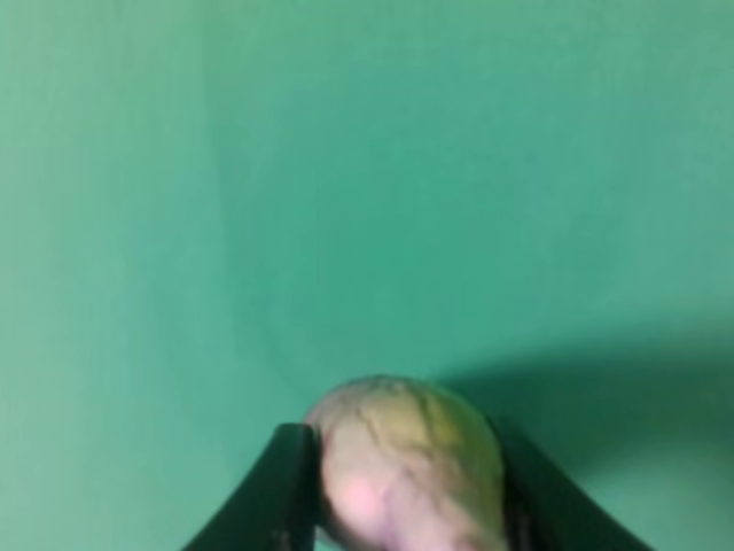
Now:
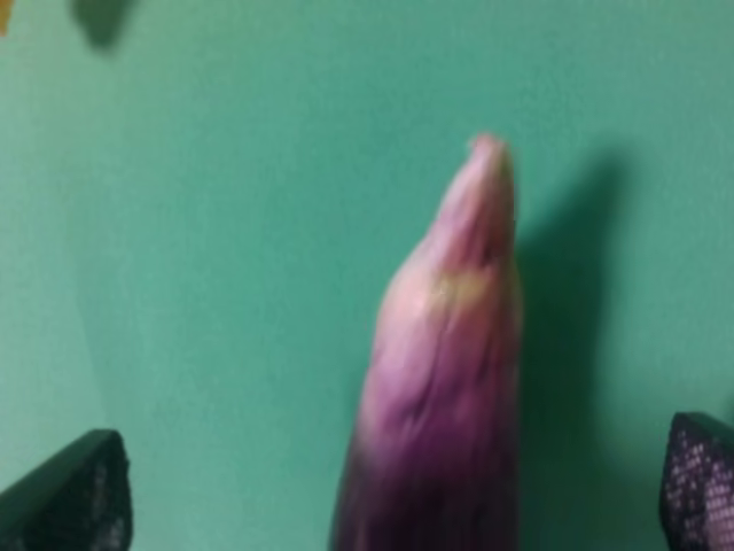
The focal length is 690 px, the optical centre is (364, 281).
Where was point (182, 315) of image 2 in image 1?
[293, 87]
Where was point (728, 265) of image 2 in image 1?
out of view
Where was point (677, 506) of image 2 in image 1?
on the gripper
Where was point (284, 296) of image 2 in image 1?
[385, 68]
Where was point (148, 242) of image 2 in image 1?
[268, 19]
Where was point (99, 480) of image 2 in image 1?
on the gripper
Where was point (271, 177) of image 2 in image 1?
out of view
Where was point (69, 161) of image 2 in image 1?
out of view
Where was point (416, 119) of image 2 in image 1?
out of view
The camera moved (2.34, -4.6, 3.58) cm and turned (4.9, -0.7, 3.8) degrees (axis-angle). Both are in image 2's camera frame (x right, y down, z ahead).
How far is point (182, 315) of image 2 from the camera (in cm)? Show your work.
Match in image 1: (293, 87)
Lens distortion: small
With the camera's turn undone = (293, 87) rotated by (-4.9, 0.7, -3.8) degrees = (292, 154)
Parallax in y = 154 - 315 = -161 px
Pixels from centre = 154 - 281 = -127 px
Depth = (focal length × move down - pixels from centre × move ahead) / parallax = (690 × (-4.6) - (-127) × 3.58) / (-161) = (-3174 - (-454.66)) / (-161) = -2719.34 / (-161) = 16.9 cm
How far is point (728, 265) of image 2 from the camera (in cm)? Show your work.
Match in image 1: out of view, so can't triangulate
Depth ≈ 12.7 cm
